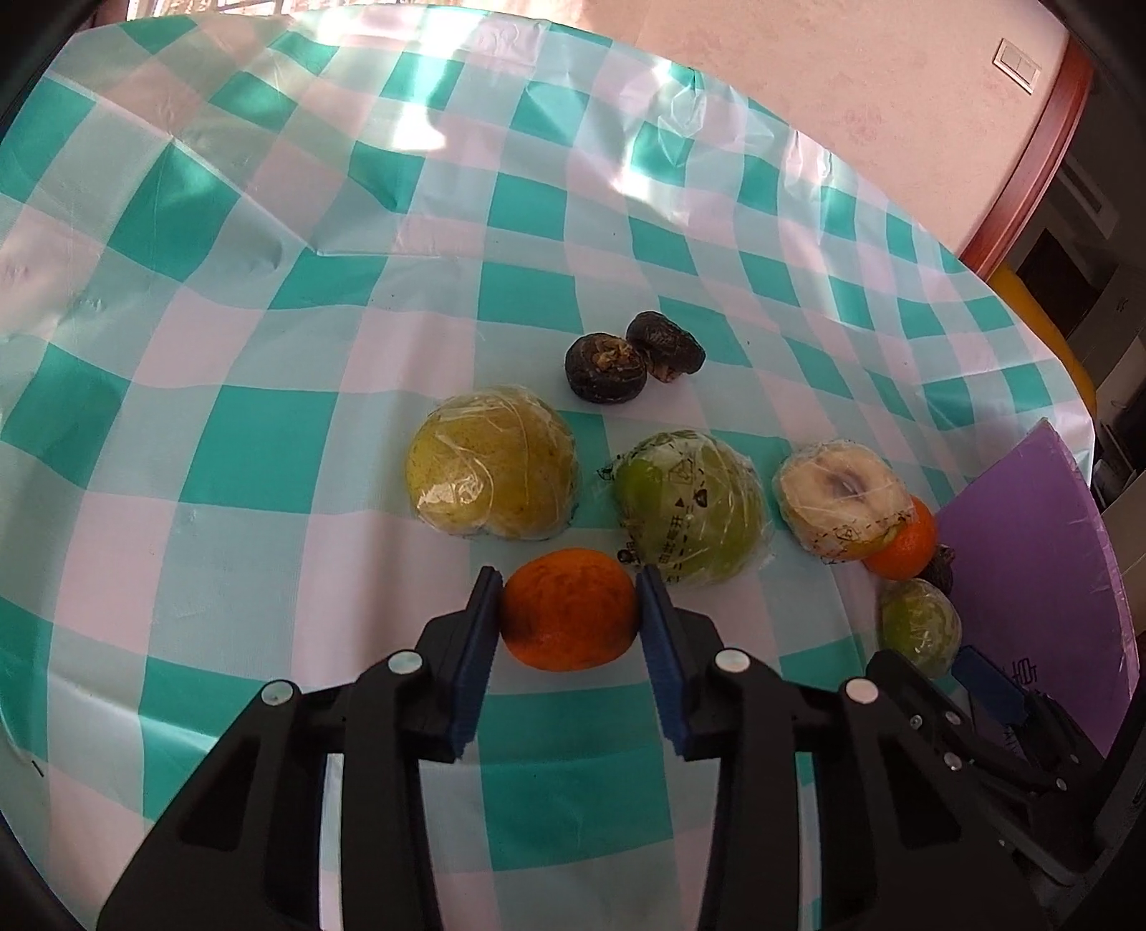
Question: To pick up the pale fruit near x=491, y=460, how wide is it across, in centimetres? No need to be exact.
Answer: 6 cm

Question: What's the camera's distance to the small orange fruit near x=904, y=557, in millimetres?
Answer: 163 mm

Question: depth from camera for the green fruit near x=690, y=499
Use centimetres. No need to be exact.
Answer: 14 cm

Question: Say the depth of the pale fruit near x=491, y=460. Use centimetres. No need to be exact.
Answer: 13 cm

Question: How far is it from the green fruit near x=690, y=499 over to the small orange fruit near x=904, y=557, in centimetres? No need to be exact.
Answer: 13 cm

